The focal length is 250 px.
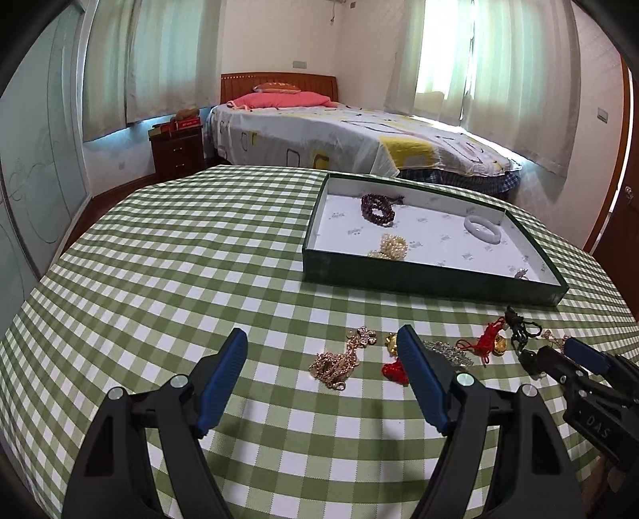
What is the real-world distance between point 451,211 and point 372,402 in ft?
1.118

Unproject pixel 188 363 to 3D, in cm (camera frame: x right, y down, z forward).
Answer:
(-9.7, 6.8, 14.8)

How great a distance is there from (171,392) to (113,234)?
34.6 cm

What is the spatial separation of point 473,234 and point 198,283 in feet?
1.196

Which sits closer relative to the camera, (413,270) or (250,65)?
(413,270)

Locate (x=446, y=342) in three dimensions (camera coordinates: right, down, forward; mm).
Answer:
(101, 61, 176)

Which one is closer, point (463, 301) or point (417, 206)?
point (463, 301)

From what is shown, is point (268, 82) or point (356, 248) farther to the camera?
point (268, 82)

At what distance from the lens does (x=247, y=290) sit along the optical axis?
0.683ft

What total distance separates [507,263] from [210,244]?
38.4 centimetres

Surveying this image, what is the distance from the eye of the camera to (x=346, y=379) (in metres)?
0.152

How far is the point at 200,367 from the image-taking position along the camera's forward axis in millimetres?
78

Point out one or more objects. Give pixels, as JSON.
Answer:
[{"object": "gold chain", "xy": [334, 363]}]

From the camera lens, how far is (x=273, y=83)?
1.695 meters

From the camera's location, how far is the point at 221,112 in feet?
4.980

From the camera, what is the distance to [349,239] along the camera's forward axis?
0.907 feet

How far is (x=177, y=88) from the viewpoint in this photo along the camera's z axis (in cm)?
142.2

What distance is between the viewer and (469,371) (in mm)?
154
